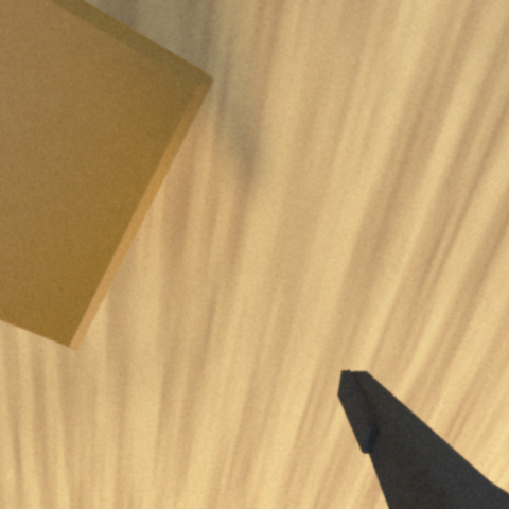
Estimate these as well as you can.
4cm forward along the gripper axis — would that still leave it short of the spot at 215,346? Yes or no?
no
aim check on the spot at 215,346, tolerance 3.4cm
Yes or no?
yes
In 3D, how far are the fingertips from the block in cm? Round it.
6
